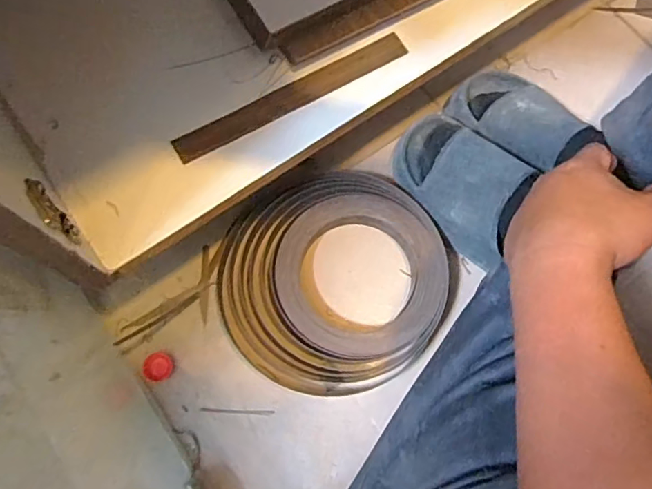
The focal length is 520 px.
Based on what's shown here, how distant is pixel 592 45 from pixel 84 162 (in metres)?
0.654

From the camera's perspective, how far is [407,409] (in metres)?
0.396

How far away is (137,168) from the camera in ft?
1.582

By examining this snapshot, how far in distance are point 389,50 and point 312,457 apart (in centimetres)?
42.6

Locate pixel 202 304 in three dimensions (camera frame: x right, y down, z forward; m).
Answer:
(-0.137, 0.067, 0.575)

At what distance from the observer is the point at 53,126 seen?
487mm

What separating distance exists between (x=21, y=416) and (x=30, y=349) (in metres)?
0.074

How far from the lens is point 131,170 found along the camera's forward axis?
480mm

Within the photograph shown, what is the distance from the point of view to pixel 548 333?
0.274 m

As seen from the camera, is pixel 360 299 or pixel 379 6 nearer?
pixel 379 6

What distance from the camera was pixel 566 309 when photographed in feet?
0.903

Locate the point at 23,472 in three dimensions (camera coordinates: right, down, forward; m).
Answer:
(-0.311, 0.235, 0.531)

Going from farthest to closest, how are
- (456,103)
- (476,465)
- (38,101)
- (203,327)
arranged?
(456,103) > (203,327) > (38,101) > (476,465)

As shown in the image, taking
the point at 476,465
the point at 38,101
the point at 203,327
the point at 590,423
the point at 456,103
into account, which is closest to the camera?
the point at 590,423

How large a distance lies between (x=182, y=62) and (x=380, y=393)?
39.2 cm

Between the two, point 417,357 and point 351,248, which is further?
point 351,248

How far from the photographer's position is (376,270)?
2.013 ft

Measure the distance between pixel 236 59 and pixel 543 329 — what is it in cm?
38.8

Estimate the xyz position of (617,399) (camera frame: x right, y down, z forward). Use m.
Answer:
(0.140, 0.074, 0.247)

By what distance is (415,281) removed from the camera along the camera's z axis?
0.569m

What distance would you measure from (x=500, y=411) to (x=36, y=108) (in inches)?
18.99

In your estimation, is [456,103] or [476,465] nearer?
[476,465]

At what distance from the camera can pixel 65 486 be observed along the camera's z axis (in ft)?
1.713
